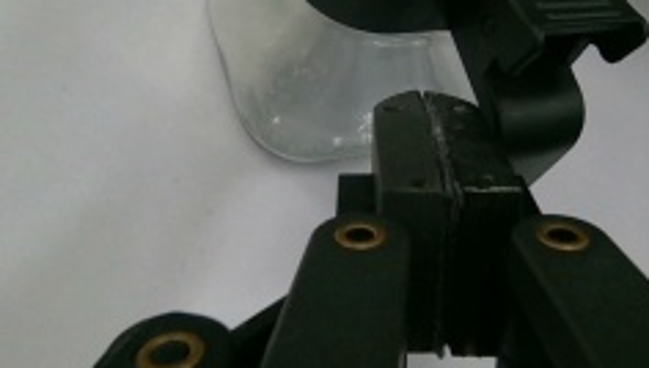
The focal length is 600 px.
Question: What is the distance between the camera and the black latch at (548,12)? Use centimeters.
Answer: about 7.9 centimetres

Question: Please tell me whether the surface at (367,234) or the surface at (295,243) is farther from the camera.
Answer: the surface at (295,243)

Question: Say which is nearer to the lens: the surface at (48,127) or the surface at (463,199).
Answer: the surface at (463,199)

